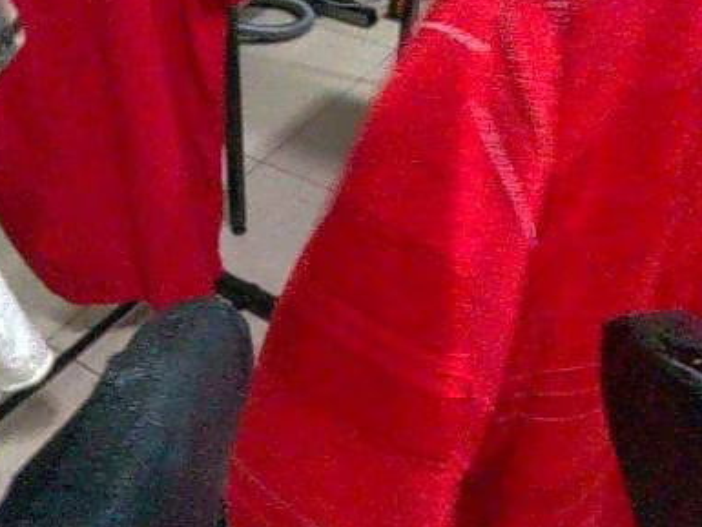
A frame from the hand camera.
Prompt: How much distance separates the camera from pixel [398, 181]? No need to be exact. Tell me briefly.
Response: The distance between the lens and pixel [398, 181] is 10 cm.

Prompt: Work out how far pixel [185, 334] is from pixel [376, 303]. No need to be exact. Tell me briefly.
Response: As the crow flies, pixel [185, 334] to pixel [376, 303] is 3 cm.

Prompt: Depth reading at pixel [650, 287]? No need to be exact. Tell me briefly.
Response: Pixel [650, 287] is at a depth of 14 cm.

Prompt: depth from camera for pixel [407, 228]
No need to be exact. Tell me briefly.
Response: In camera coordinates, pixel [407, 228] has a depth of 10 cm.

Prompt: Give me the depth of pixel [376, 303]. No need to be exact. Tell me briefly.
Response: Pixel [376, 303] has a depth from the camera of 11 cm.

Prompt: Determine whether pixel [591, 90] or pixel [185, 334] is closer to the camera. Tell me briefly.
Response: Looking at pixel [591, 90] and pixel [185, 334], what sits nearer the lens is pixel [185, 334].

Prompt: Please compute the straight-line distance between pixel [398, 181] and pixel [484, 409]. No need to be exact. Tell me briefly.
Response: Taking depth into account, pixel [398, 181] and pixel [484, 409] are 4 cm apart.

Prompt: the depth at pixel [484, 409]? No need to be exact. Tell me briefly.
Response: Pixel [484, 409] sits 12 cm from the camera.

